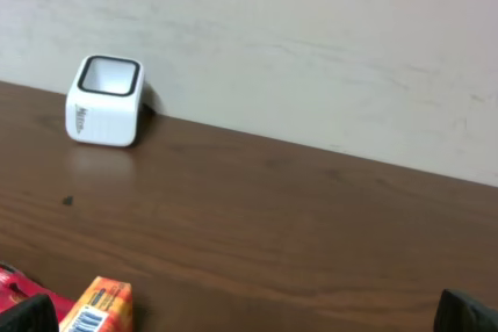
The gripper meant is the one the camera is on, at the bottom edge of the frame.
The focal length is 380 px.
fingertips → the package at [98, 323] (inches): 6
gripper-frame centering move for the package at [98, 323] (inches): 3 left; 3 down
